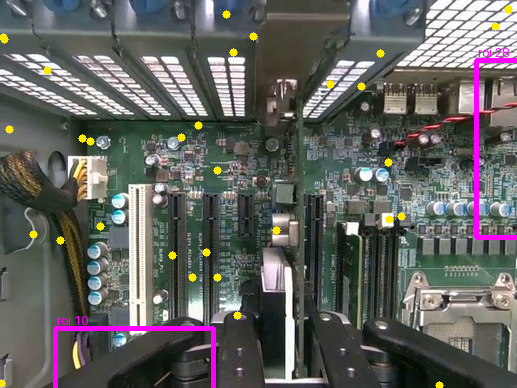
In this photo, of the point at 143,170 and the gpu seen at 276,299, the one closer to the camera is the gpu seen at 276,299.
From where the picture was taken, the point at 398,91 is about 6.9 in away.
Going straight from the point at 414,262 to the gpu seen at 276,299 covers 4.7 in.
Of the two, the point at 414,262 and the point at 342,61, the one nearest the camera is the point at 342,61.
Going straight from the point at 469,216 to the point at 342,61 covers 6.1 in.
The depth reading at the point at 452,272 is 7.7 in.
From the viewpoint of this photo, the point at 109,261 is 7.4 in away.
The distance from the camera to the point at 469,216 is 7.7 in.
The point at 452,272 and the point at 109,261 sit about 8.3 in from each other.
